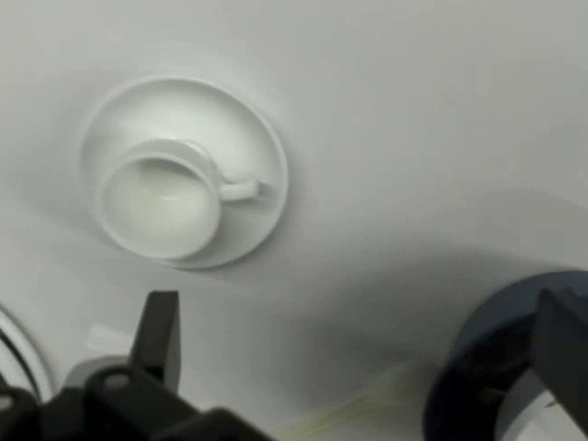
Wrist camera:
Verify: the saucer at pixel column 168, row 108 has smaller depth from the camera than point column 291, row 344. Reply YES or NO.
YES
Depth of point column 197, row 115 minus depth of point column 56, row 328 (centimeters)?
approx. -8.1 centimeters
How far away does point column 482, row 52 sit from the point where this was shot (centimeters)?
approx. 34.7 centimeters
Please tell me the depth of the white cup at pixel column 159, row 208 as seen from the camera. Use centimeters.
approx. 36.8 centimeters
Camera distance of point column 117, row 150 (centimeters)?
approx. 37.9 centimeters
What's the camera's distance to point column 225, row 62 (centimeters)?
approx. 35.6 centimeters
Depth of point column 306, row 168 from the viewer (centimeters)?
approx. 38.3 centimeters
